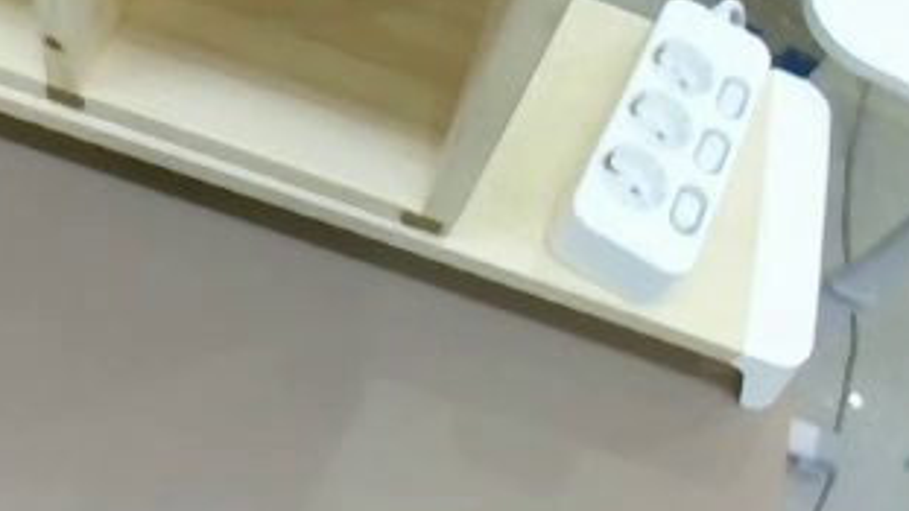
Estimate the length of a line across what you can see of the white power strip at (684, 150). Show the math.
Actual size ≈ 6.8 cm
Edge pixels: (612, 116), (728, 172)
Size in pixels = √((728 − 612)² + (172 − 116)²) = 129 px
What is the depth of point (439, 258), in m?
0.535
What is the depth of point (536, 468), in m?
0.542
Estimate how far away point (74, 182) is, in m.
0.559
